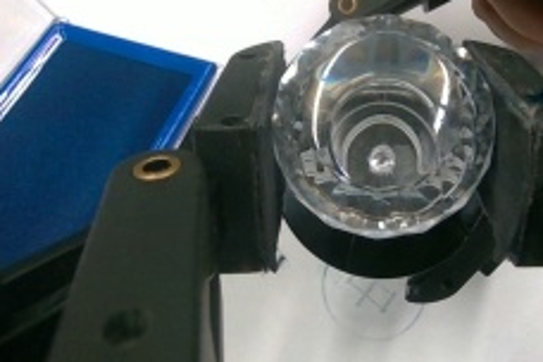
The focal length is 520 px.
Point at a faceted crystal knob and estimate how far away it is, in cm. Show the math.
Pixel: (382, 120)
Endpoints: (383, 17), (383, 236)
Apparent span = 236 - 17 = 219 px
Real span ≈ 4.0 cm
Distance from the camera = focal length · real span / apparent span = 520 · 4.0 / 219 = 9.5 cm
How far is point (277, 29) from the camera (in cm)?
26.2
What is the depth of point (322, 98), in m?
0.10
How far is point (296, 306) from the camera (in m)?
0.19
